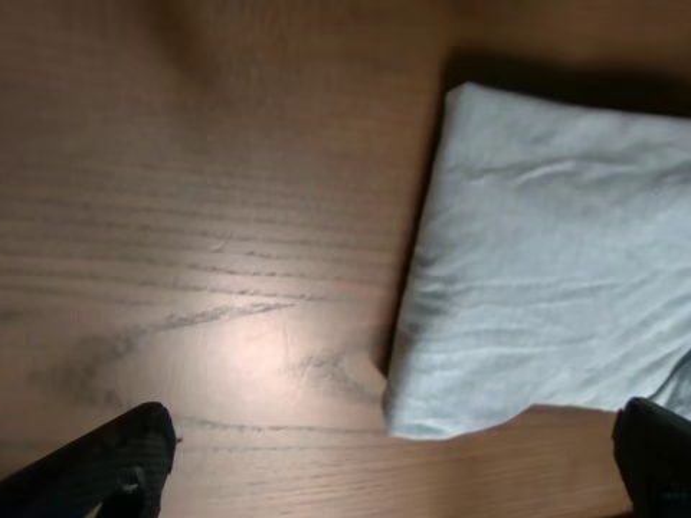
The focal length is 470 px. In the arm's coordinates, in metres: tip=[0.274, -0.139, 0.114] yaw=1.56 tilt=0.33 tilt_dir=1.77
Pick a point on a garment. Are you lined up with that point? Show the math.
Garment: at (637, 236)
Spot straight below the gripper: (302, 232)
Error right in the image ≈ 0.164 m
Error up in the image ≈ -0.010 m
Image right, in the arm's axes = (cos(yaw), sin(yaw)) = (cos(1.56), sin(1.56)) = (0.011, 1.000)
Image up, in the arm's axes = (-sin(yaw), cos(yaw)) = (-1.000, 0.011)
Move = error right × image right + error up × image up = 0.164 × (0.011, 1.000) + (-0.010) × (-1.000, 0.011) = (0.012, 0.164) m
New position = tip + move = (0.274, -0.139) + (0.012, 0.164) = (0.286, 0.025) m
Distance to move = √(0.012² + 0.164²) = 0.164 m
Lined up (within 0.02 m)? 0.164 ≥ 0.02, so no
